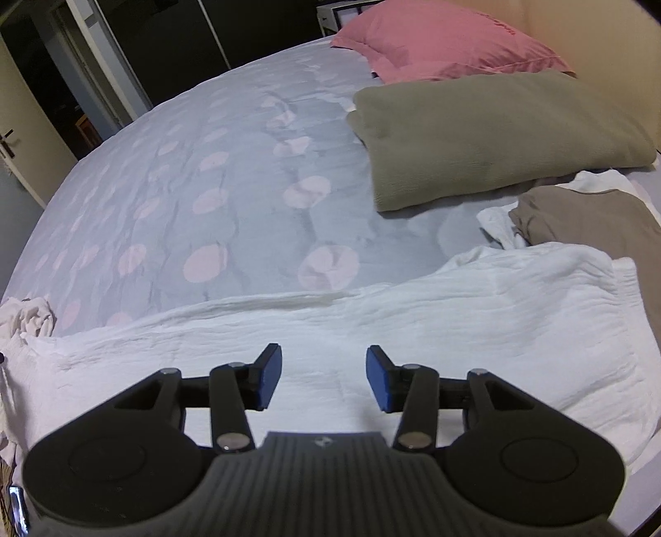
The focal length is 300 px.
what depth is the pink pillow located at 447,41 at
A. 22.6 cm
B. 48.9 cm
B
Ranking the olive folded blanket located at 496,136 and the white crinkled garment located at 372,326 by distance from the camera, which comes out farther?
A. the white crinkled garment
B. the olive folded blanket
B
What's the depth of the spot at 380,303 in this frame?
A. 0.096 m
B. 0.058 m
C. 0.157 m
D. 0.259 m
D
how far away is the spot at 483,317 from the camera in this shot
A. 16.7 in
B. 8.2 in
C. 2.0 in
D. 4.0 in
B
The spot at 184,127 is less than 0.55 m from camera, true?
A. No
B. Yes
A
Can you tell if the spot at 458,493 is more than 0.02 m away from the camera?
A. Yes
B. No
A
